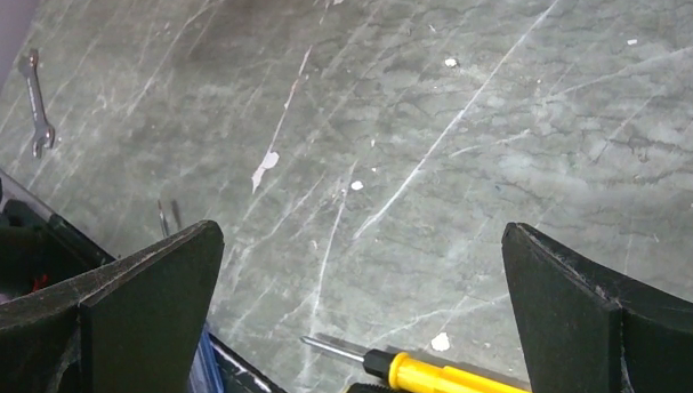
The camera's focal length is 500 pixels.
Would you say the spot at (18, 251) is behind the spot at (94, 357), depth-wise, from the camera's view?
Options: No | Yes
Yes
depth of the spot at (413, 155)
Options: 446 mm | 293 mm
293 mm
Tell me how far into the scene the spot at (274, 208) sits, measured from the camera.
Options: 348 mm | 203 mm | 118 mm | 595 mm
348 mm
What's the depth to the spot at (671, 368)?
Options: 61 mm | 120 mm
61 mm
